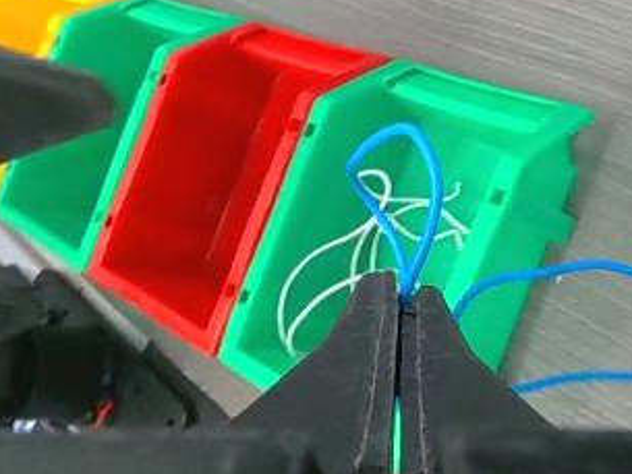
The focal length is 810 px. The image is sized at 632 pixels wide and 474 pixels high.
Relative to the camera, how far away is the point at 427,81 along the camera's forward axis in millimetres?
413

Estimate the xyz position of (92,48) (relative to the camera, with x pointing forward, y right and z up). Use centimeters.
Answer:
(56.3, -14.9, 12.8)

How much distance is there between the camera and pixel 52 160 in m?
0.573

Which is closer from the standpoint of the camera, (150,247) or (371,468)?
(371,468)

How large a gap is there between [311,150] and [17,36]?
1.134ft

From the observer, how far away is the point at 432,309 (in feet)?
0.407

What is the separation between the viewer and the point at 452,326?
0.117 metres

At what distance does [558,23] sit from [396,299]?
0.326m

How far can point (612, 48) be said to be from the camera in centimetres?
39.0

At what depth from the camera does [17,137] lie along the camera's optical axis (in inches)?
9.78

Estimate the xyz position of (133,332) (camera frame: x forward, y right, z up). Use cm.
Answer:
(57.5, -12.2, -6.4)

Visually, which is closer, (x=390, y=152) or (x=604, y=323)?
(x=604, y=323)

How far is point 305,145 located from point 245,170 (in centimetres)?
13.5

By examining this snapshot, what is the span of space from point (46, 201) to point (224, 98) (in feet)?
0.516

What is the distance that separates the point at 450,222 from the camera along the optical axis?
1.400 ft

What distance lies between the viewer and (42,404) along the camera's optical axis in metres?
0.525

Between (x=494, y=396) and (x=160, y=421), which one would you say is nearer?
(x=494, y=396)

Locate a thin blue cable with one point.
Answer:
[396,176]
